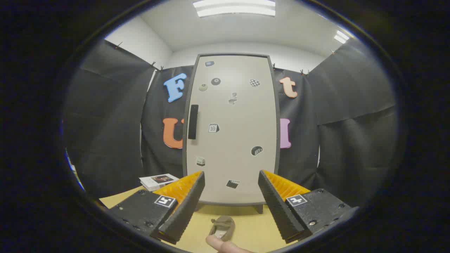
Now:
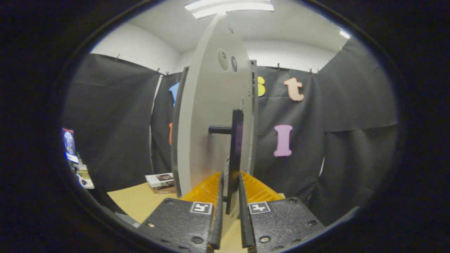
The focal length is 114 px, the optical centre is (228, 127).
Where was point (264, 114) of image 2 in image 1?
hidden
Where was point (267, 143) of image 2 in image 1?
hidden
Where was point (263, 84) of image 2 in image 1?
hidden
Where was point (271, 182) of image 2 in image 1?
hidden
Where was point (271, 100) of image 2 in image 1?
hidden
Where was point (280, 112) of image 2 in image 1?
hidden
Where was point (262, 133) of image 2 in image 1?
hidden
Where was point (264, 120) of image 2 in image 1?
hidden
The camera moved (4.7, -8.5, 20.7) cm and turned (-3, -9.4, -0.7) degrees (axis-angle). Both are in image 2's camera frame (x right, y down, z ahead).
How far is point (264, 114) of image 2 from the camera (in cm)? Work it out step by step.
In image 1: hidden, so can't triangulate
Depth by eye ≈ 92.8 cm
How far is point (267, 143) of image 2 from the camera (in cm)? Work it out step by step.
In image 1: hidden, so can't triangulate
Depth by eye ≈ 89.0 cm
